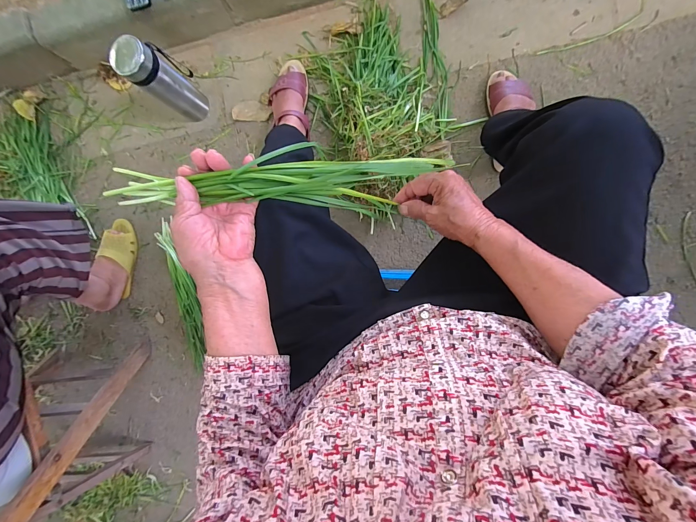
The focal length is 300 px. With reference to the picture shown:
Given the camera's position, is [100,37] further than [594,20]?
Yes

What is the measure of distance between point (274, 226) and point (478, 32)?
0.756 meters

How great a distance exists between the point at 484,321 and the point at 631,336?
0.107 metres

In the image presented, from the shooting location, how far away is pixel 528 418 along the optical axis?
195 millimetres

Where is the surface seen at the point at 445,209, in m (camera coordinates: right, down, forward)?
(0.113, -0.060, 0.346)

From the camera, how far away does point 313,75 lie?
0.812 metres

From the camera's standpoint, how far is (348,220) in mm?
816

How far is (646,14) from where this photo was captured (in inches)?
27.54

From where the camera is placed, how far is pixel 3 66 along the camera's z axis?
34.64 inches

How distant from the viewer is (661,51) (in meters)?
0.699

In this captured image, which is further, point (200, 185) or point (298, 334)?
point (298, 334)

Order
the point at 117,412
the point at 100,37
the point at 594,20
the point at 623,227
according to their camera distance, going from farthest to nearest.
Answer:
1. the point at 117,412
2. the point at 100,37
3. the point at 594,20
4. the point at 623,227

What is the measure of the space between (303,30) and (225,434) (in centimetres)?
95.7

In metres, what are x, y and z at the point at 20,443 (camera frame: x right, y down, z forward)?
(-0.659, 0.367, 0.603)

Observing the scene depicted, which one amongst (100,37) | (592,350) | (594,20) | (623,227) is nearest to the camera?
(592,350)

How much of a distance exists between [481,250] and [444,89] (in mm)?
612

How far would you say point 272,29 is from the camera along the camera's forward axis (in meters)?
0.828

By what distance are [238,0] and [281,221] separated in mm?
713

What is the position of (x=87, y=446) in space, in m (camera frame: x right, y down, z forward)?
(-0.795, 0.567, 0.917)

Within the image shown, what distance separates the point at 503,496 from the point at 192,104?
3.242 ft

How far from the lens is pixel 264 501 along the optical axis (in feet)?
0.698

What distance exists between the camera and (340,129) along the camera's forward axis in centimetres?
76.7

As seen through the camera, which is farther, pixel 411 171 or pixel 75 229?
pixel 75 229
